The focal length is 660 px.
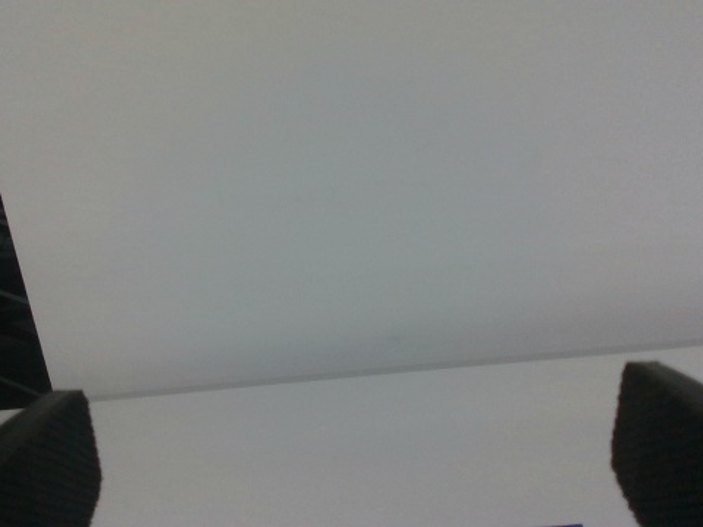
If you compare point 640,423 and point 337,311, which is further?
point 337,311

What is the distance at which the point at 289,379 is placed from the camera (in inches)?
26.29

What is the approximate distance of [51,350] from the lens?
640mm

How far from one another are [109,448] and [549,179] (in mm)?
454

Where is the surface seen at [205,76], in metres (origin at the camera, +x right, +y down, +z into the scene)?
(-0.125, -0.161, 0.569)

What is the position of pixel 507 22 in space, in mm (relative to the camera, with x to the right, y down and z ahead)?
(133, -206, 574)

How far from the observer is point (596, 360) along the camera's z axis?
1.999 ft

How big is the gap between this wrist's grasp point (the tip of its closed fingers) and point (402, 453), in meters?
0.403

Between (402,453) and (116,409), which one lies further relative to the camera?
(116,409)

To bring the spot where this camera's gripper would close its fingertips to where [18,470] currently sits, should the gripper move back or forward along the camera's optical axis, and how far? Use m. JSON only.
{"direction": "back", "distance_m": 0.026}

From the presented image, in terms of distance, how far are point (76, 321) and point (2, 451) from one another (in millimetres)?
583

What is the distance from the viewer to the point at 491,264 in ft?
2.112

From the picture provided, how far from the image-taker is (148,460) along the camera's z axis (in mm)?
521

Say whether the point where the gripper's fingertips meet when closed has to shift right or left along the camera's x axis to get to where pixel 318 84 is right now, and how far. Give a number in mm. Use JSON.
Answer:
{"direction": "left", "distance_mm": 29}

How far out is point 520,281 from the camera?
2.138 feet

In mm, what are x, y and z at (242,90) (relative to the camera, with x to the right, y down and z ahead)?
(-95, -151, 575)

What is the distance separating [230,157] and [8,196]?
20.3cm

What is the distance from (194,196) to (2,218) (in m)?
0.175

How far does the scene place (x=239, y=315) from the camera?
2.107 ft

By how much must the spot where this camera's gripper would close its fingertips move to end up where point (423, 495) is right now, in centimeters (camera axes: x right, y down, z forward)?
(4.9, 13.0, 33.7)

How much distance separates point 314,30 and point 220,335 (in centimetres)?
29.8

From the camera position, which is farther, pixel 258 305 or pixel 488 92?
pixel 258 305

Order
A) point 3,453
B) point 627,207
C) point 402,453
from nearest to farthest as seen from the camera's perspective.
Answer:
1. point 3,453
2. point 402,453
3. point 627,207

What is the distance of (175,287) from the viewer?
629 millimetres

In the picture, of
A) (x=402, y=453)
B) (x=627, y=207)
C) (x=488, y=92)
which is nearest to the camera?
(x=402, y=453)

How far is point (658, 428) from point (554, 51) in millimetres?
538

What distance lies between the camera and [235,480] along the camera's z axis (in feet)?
1.599
